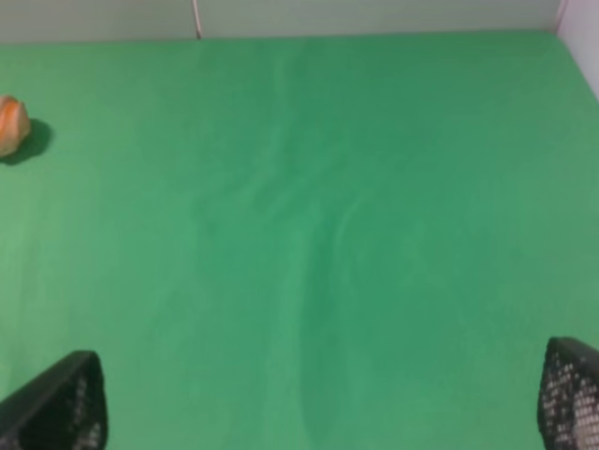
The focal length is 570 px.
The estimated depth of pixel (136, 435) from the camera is 0.355 m.
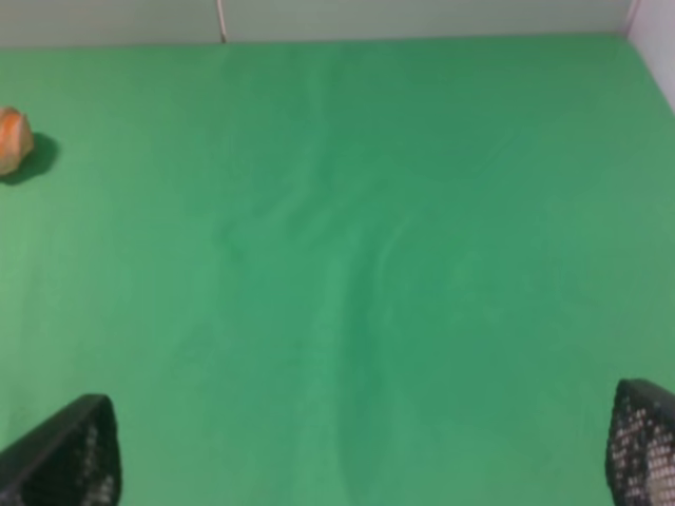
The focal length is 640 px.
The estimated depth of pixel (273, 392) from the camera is 0.393 m.
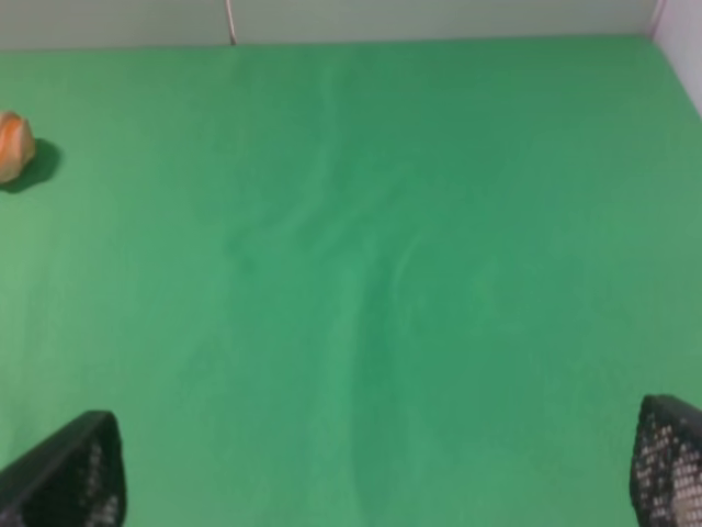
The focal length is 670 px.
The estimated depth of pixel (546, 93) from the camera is 0.603 m.
